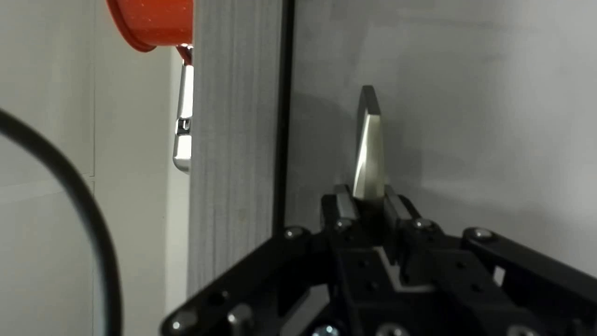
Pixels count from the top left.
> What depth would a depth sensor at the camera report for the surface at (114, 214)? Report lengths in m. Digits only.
0.803
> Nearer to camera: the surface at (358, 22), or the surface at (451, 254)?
surface at (451, 254)
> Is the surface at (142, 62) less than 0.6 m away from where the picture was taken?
no
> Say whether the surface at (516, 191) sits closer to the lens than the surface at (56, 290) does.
yes
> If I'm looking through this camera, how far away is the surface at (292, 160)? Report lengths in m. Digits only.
0.163
